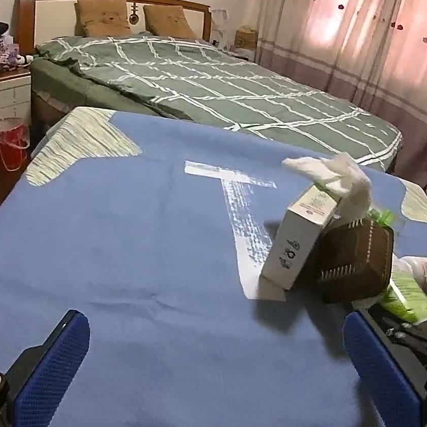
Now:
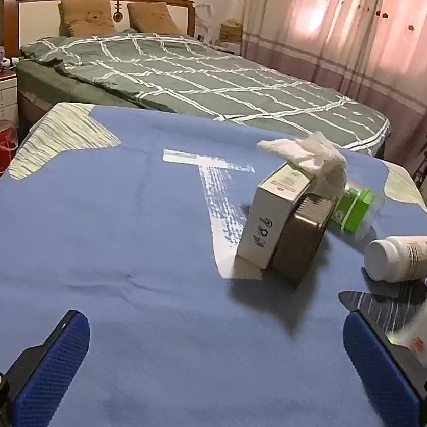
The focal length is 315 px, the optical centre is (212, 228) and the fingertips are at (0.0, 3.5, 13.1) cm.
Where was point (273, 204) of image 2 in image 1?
[301, 227]
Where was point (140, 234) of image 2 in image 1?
[163, 251]
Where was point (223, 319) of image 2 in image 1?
[248, 341]
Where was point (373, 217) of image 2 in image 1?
[394, 239]
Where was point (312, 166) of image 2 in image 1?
[339, 188]
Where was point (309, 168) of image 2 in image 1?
[336, 190]
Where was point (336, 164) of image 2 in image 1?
[363, 186]
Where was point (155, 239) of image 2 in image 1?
[179, 256]
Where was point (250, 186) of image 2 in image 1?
[274, 205]
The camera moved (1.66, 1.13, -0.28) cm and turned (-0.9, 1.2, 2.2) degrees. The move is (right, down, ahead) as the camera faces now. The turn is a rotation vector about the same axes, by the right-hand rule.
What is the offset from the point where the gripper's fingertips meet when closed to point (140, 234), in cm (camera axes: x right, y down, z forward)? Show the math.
Same point in image 1: (163, 251)
Lens distortion: too large to triangulate
Estimated depth ≈ 27.2 cm
Right of the camera = (x − centre x) × depth / focal length = (140 − 212) × 27.2 / 315 = -6.2 cm
Down from the camera = (y − centre y) × depth / focal length = (234 − 228) × 27.2 / 315 = 0.5 cm
Offset = (right, down, depth) − fingertips = (-6.2, 0.5, 27.2) − (0.0, 3.5, 13.1) = (-6.2, -3.0, 14.1) cm
Would closing now pinch that exact spot? no
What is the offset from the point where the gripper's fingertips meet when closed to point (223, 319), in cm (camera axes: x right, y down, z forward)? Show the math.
Same point in image 1: (248, 341)
Lens distortion: too large to triangulate
Estimated depth ≈ 22.2 cm
Right of the camera ≈ 0.8 cm
Down from the camera ≈ 6.6 cm
Offset = (right, down, depth) − fingertips = (0.8, 6.6, 22.2) − (0.0, 3.5, 13.1) = (0.8, 3.1, 9.1) cm
Would closing now pinch that exact spot? no
